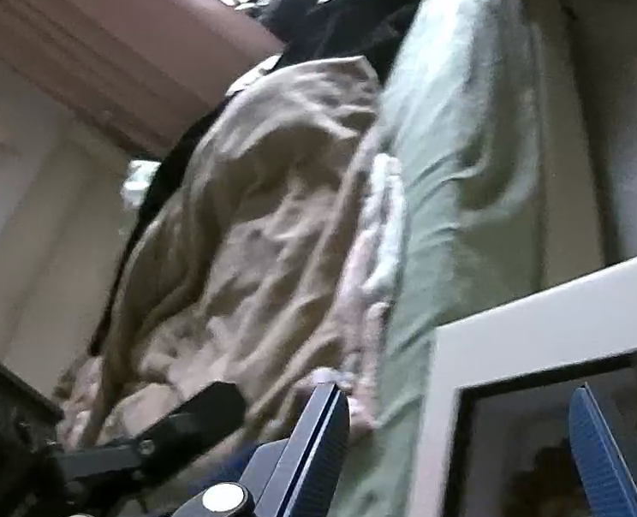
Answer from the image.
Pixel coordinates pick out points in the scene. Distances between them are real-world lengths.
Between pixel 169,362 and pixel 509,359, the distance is 58 cm.
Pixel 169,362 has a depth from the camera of 76 cm.
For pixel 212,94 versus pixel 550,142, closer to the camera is pixel 550,142.
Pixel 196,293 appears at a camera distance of 79 cm.
